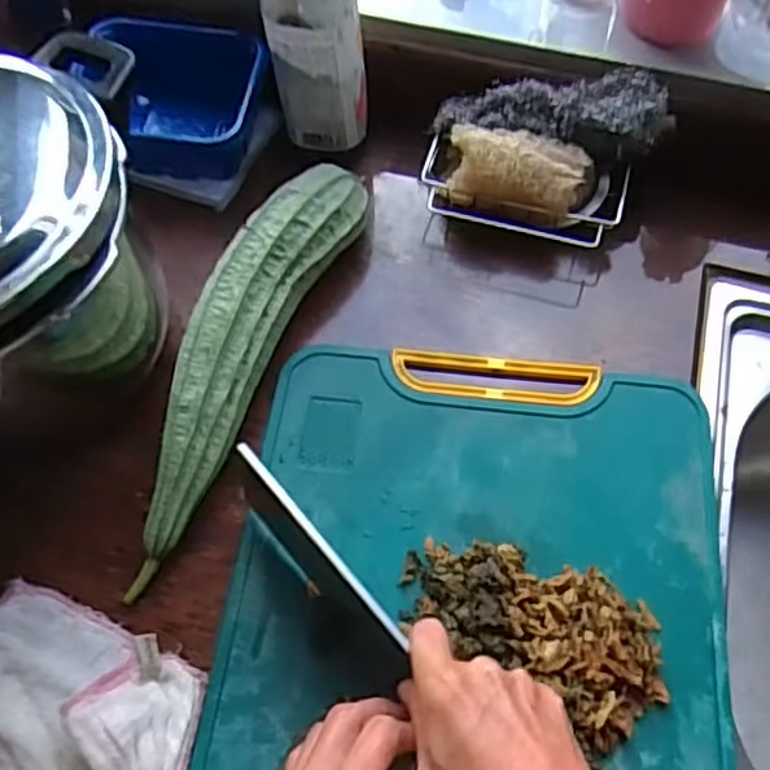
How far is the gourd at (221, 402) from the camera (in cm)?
50.8
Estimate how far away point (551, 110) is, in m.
0.549
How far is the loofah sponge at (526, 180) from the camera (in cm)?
57.0
